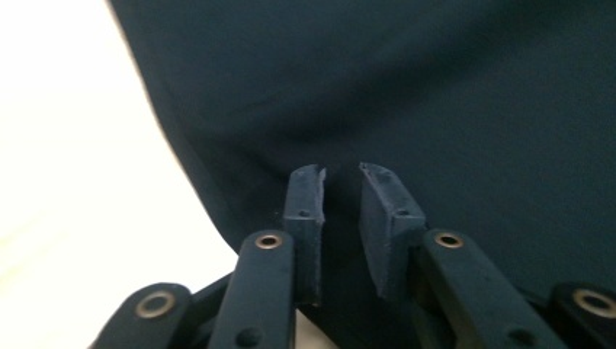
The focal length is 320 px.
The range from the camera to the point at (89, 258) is 11.6cm.
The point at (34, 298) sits 11.2cm from the camera.
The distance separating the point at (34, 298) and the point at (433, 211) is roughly 14.4cm.
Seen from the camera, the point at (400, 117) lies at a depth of 12.3cm.
